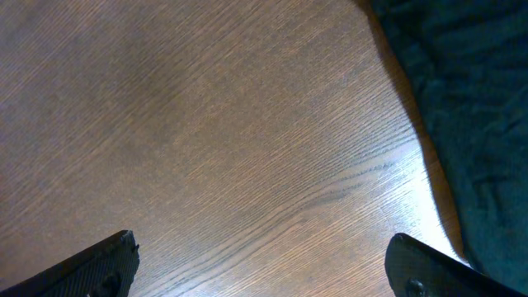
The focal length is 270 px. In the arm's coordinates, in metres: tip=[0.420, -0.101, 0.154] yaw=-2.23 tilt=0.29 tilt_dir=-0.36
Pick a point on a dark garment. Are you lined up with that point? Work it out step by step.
Dark garment: pixel (459, 40)
Spot straight below the gripper: (277, 157)
Gap right in the picture: about 0.137 m
Gap up in the picture: about 0.099 m
Picture right, in the arm's axes = (cos(yaw), sin(yaw)) = (cos(-2.23), sin(-2.23)) = (-0.612, -0.790)
Picture up, in the arm's axes = (-sin(yaw), cos(yaw)) = (0.790, -0.612)
Move = gap right * picture right + gap up * picture up = 0.137 * (-0.612, -0.790) + 0.099 * (0.790, -0.612) = (-0.006, -0.169) m
Goal = tip + move = (0.420, -0.101) + (-0.006, -0.169) = (0.414, -0.270) m
Length of the move = sqrt((-0.006)^2 + (-0.169)^2) = 0.169 m
Lined up (within 0.02 m)? 0.169 >= 0.02, so no
